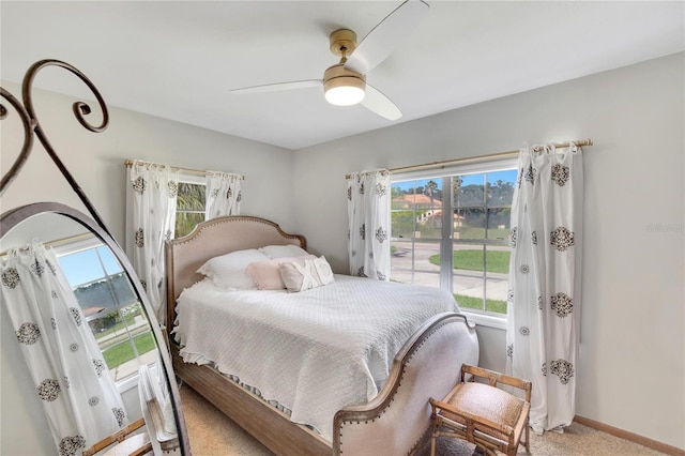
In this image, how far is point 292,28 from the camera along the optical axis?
4.80 feet

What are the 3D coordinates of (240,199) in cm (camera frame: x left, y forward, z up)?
(114, 321, 32)

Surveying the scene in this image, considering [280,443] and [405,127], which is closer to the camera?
[280,443]

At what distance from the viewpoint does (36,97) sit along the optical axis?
6.66ft

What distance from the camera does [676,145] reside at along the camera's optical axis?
5.68 ft

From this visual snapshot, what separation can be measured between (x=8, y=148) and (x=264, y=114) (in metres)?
1.75

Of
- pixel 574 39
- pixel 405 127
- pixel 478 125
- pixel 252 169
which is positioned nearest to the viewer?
pixel 574 39

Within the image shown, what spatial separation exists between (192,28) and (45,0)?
22.9 inches

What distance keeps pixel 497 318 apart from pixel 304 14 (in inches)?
99.1

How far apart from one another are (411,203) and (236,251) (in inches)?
75.0

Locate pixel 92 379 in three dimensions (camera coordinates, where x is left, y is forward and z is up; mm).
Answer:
(612, 707, -371)

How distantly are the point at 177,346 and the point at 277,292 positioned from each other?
40.2 inches

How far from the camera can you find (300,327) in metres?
1.66

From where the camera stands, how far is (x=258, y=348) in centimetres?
179

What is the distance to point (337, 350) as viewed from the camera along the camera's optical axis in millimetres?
1438

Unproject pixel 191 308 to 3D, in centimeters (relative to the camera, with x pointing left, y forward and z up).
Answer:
(122, 233, -65)

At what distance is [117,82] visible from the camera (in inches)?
78.8

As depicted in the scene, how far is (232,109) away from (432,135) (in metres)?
1.83

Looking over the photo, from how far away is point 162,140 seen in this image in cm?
269

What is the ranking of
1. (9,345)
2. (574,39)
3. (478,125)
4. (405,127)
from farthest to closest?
(405,127)
(478,125)
(574,39)
(9,345)

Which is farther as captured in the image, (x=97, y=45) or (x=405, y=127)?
(x=405, y=127)

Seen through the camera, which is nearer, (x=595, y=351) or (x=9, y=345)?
(x=9, y=345)

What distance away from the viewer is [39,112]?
205 cm
